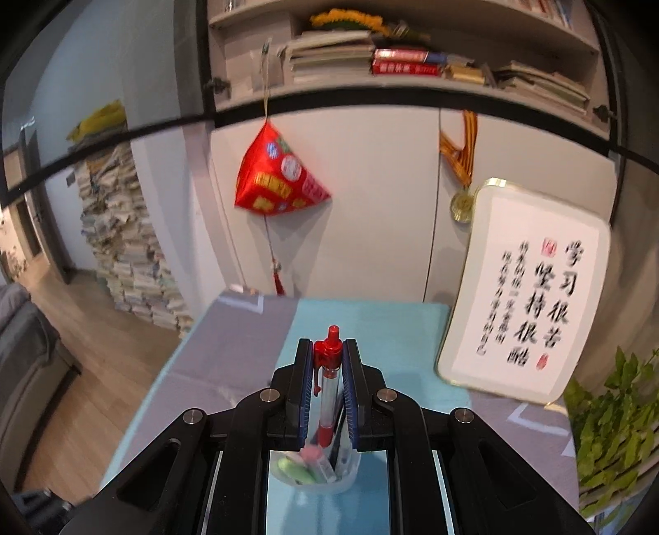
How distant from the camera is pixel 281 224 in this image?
0.602 meters

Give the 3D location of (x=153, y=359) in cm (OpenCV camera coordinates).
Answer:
(-82.9, 37.4, 96.2)

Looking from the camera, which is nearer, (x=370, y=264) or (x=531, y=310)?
(x=531, y=310)

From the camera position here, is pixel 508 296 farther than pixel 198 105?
No

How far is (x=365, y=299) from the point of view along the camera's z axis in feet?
2.228

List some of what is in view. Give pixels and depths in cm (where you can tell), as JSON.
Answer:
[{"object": "green plant", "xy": [613, 431]}, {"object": "cup", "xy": [312, 469]}, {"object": "red click pen", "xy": [329, 382], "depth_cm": 12.2}]

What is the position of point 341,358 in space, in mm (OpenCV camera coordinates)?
(6, 37, 117)

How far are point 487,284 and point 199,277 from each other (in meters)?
0.723

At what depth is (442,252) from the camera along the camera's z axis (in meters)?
0.546

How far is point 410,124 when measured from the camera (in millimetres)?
401

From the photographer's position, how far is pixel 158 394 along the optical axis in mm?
279

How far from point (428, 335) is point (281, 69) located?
63.7cm

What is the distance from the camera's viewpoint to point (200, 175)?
524 mm

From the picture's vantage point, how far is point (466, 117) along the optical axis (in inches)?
14.10

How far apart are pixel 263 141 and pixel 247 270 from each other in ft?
1.288

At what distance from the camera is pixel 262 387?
29.7 centimetres

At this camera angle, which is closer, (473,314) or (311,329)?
(473,314)

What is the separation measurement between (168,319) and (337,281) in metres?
0.943
